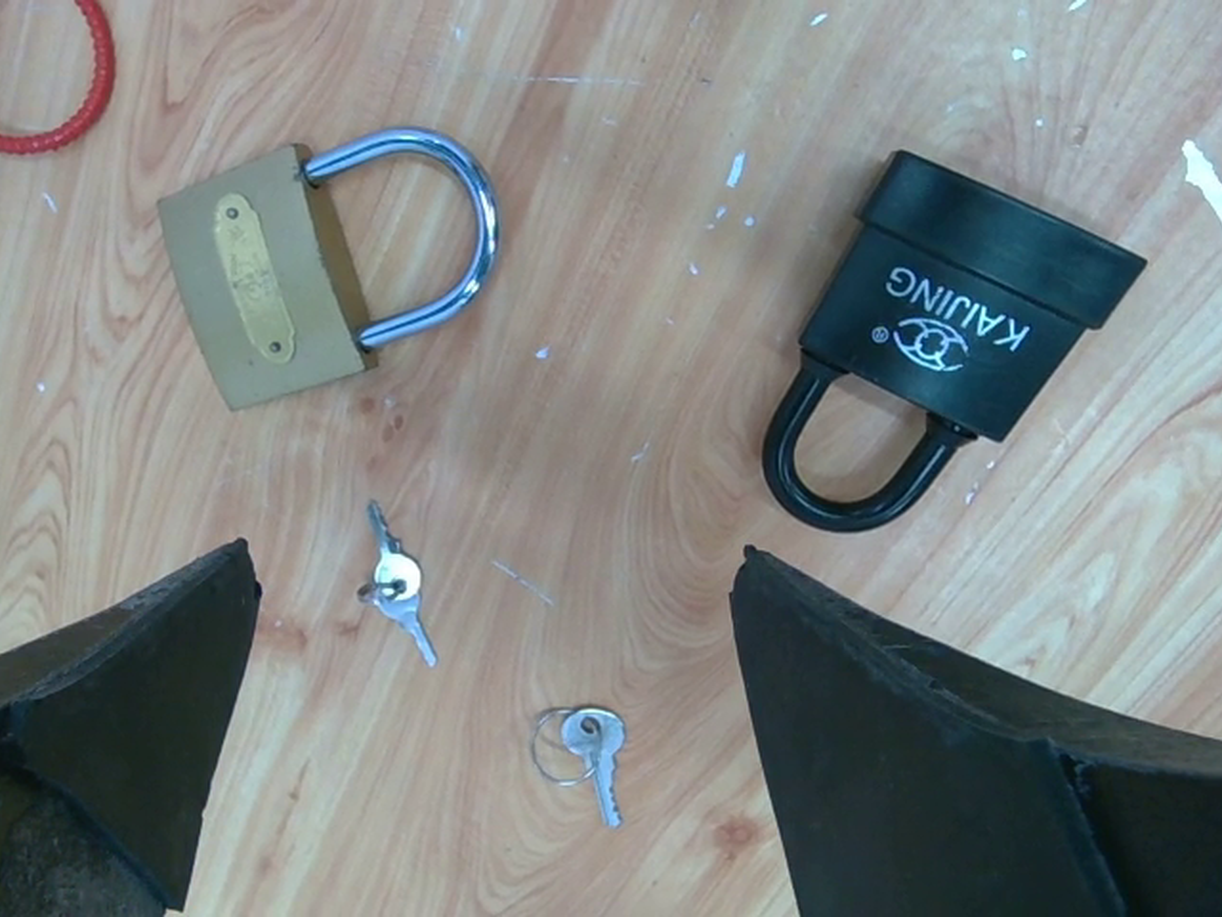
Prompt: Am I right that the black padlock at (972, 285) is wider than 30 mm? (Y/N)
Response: Y

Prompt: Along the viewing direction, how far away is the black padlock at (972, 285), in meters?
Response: 0.179 m

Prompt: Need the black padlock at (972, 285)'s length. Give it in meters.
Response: 0.083 m

